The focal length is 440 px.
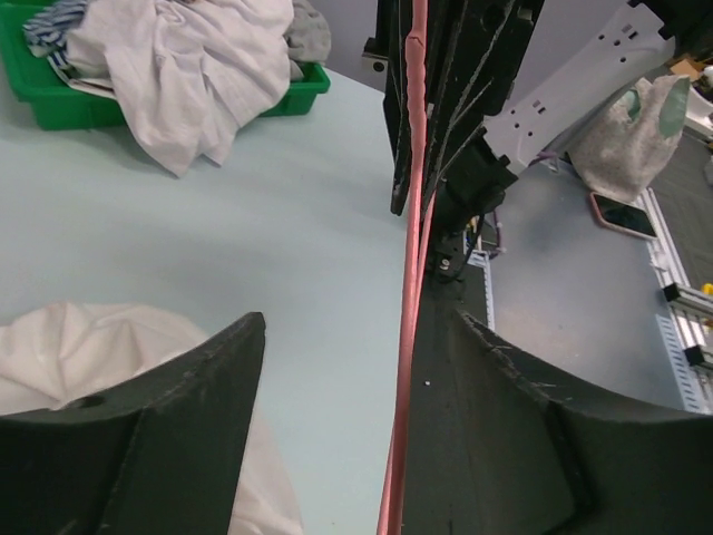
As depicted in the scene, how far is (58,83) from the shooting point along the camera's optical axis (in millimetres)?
512

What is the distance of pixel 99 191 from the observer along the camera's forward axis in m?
0.47

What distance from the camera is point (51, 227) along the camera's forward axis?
16.76 inches

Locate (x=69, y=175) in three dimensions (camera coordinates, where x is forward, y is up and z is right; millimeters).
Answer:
(462, 102, -312)

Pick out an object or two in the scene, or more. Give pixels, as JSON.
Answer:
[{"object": "hanger wire", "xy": [408, 323]}]

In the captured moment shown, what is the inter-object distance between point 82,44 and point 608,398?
1.935 feet

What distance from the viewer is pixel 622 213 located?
0.85 metres

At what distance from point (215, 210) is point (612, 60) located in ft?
1.49

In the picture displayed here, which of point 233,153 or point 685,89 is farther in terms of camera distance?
point 685,89

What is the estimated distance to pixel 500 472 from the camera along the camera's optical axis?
95 millimetres

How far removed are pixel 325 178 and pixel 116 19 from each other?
0.996 ft

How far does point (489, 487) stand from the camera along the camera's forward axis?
0.10m

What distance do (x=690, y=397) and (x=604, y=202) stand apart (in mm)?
380

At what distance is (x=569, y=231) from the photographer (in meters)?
0.76

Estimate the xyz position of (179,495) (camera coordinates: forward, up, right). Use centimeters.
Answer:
(7.9, -4.1, -3.3)

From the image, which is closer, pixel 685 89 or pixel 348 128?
pixel 348 128

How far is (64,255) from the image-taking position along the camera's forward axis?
16.38 inches

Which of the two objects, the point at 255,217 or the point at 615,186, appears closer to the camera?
the point at 255,217
